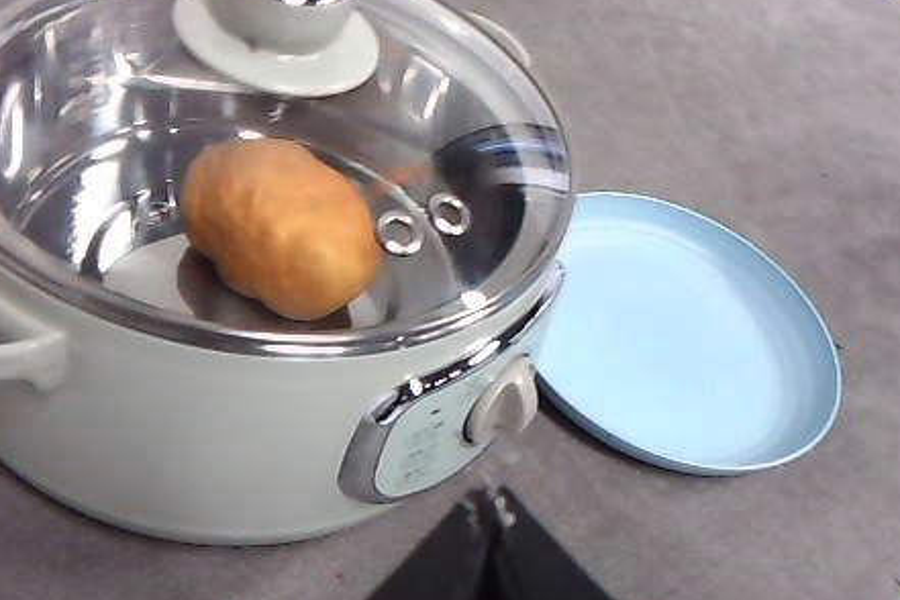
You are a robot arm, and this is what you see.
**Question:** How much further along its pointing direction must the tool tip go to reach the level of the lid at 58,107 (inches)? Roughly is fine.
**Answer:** 10 in along the approach axis.

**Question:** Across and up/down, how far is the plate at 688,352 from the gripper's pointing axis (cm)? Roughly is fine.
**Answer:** The gripper should go 11 cm to the right and 12 cm down.

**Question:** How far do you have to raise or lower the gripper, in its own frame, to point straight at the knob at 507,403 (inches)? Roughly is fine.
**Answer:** The TCP, moving up or down in gripper coordinates to center on the knob at 507,403, needs to go 3 in down.

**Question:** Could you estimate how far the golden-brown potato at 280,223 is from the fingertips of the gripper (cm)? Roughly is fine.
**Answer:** Around 25 cm to the golden-brown potato at 280,223.

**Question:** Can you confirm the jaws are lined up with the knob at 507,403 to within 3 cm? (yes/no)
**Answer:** No

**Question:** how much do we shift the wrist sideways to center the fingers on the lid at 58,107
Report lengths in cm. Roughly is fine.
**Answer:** Maybe 17 cm to the left.

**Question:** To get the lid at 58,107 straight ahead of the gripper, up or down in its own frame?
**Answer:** In the gripper's own frame, pointing straight at the lid at 58,107 requires the gripper to move up.

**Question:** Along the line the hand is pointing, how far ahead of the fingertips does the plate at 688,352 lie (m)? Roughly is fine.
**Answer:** 0.37 m ahead.

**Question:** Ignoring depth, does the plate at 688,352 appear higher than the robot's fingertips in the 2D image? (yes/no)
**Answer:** Yes.

